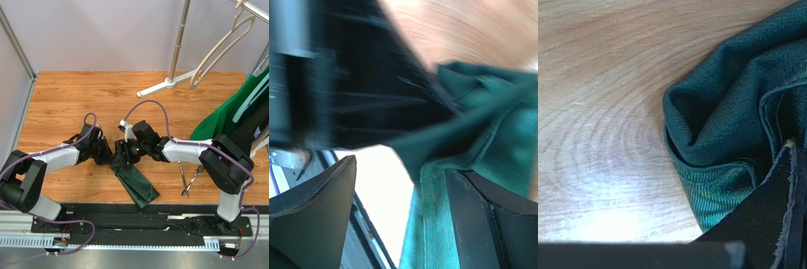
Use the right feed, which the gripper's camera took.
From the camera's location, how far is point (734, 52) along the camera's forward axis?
134 millimetres

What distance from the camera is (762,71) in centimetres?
12.9

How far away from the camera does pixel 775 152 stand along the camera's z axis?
132 millimetres

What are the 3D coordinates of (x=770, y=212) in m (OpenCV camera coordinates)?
(0.018, 0.014, 0.091)

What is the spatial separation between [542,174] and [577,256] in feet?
0.338

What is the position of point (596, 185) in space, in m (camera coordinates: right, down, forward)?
(-0.019, 0.013, 0.145)

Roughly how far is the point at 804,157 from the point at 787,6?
4.2cm

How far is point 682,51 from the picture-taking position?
0.429 ft

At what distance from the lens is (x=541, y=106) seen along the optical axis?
125mm

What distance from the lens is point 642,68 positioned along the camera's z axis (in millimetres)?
129

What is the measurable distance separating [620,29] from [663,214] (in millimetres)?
64

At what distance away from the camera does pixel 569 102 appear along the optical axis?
0.127m

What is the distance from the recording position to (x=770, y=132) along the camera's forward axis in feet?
0.425

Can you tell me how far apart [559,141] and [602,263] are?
0.100 m

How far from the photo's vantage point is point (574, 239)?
0.503 feet

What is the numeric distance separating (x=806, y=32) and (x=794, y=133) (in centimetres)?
2.8

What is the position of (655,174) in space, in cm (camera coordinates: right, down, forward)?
(-0.4, 1.1, 15.1)
